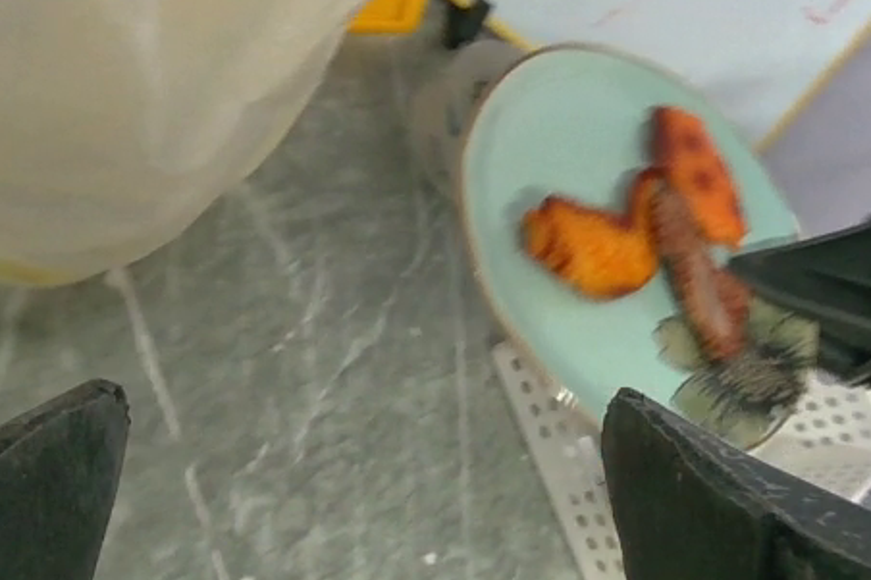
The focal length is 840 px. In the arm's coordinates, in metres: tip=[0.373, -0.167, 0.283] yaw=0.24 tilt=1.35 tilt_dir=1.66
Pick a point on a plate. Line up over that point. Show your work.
Plate: at (557, 130)
Spot straight below the gripper: (24, 547)
Offset right in the image ~ 0.157 m
Offset up in the image ~ 0.176 m
Image right, in the arm's axes = (cos(yaw), sin(yaw)) = (cos(0.24), sin(0.24)) = (0.971, 0.238)
Image up, in the arm's axes = (-sin(yaw), cos(yaw)) = (-0.238, 0.971)
Move = offset right * image right + offset up * image up = 0.157 * (0.971, 0.238) + 0.176 * (-0.238, 0.971) = (0.111, 0.208) m
New position = tip + move = (0.373, -0.167) + (0.111, 0.208) = (0.484, 0.041) m
Distance to move = sqrt(0.111**2 + 0.208**2) = 0.236 m
Lined up already (within 0.02 m)? 0.236 >= 0.02, so no
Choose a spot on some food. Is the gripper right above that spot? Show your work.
Food: at (688, 160)
Spot straight below the gripper: (24, 547)
Offset right in the image ~ 0.222 m
Offset up in the image ~ 0.173 m
Image right, in the arm's axes = (cos(yaw), sin(yaw)) = (cos(0.24), sin(0.24)) = (0.971, 0.238)
Image up, in the arm's axes = (-sin(yaw), cos(yaw)) = (-0.238, 0.971)
Move = offset right * image right + offset up * image up = 0.222 * (0.971, 0.238) + 0.173 * (-0.238, 0.971) = (0.174, 0.221) m
New position = tip + move = (0.373, -0.167) + (0.174, 0.221) = (0.547, 0.054) m
Distance to move = sqrt(0.174**2 + 0.221**2) = 0.281 m
Lined up (within 0.02 m)? 0.281 >= 0.02, so no
